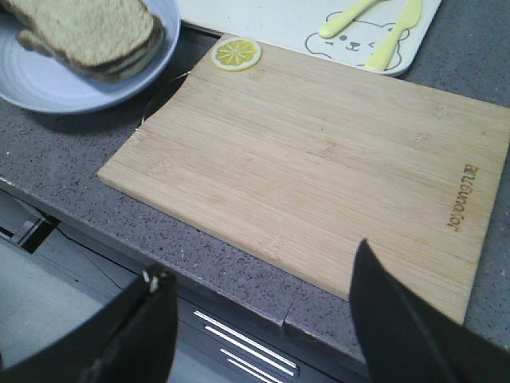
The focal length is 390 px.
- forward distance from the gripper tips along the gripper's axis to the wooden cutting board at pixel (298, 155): 25.4 centimeters.
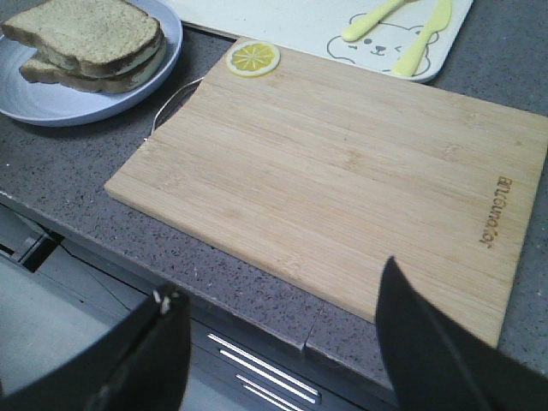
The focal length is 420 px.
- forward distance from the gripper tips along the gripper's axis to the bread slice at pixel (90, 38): 36.6 centimeters.
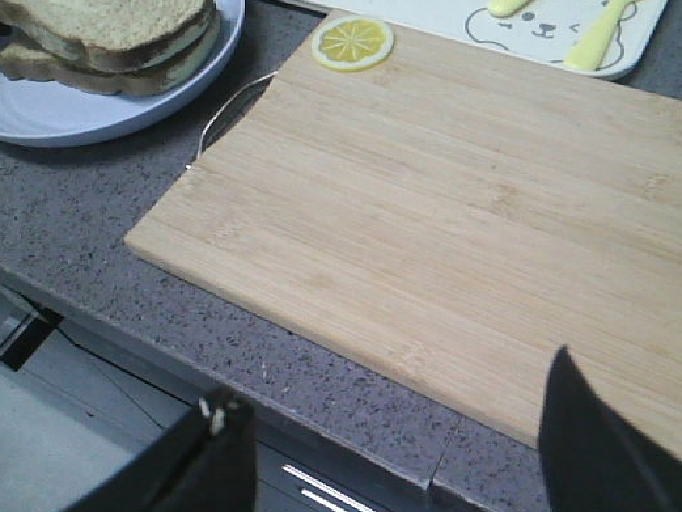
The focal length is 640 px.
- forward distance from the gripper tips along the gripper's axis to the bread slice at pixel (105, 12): 36.5 centimeters.
